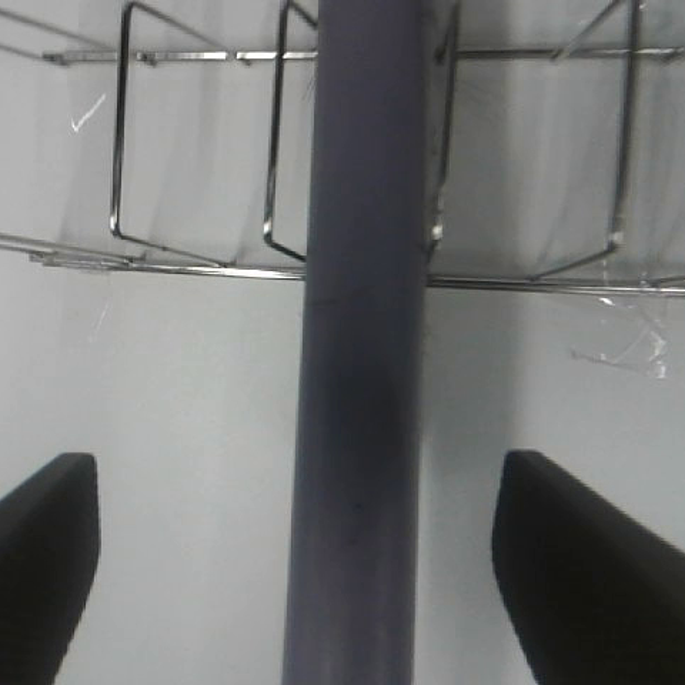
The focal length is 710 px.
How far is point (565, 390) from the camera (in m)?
0.257
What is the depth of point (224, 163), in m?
0.273
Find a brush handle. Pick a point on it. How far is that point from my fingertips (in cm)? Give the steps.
Where the fingertips would meet: at (296, 503), depth: about 12.0 cm
Brush handle: at (364, 357), depth: about 16.6 cm
Forward = object depth - fingertip depth = 16.6 - 12.0 = 4.6 cm
Right of the fingertips: about 1.6 cm
Down from the fingertips: about -2.2 cm
Distance = sqrt(forward^2 + right^2 + down^2) = sqrt(4.6^2 + 1.6^2 + (-2.2)^2) = 5.3 cm
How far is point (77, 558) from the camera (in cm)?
10.8
